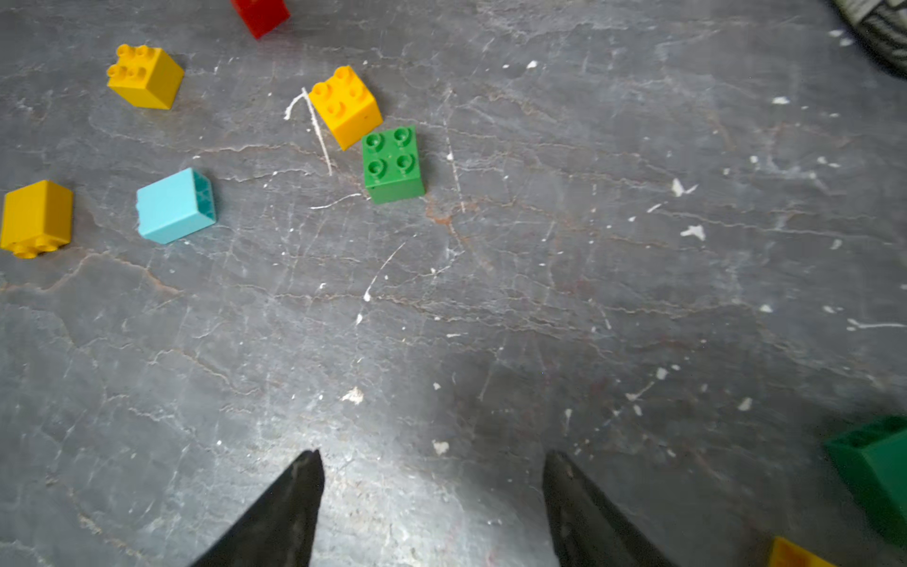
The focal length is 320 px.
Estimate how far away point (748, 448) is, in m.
0.144
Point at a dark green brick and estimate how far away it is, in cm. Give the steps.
Pixel: (392, 172)
Edge pixels: (364, 170), (419, 160)
Size in pixels = sqrt((419 - 364)^2 + (170 - 160)^2) = 56 px
Actual size: about 3.1 cm
Distance from the camera = focal length * actual size / size in pixels = 320 * 3.1 / 56 = 17.7 cm
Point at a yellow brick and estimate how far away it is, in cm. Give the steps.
Pixel: (341, 99)
Edge pixels: (324, 121), (368, 90)
Size in pixels = sqrt((368 - 324)^2 + (121 - 90)^2) = 54 px
Actual size: about 3.1 cm
Distance from the camera = focal length * actual size / size in pixels = 320 * 3.1 / 54 = 18.4 cm
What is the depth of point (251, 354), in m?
0.183
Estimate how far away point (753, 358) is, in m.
0.151
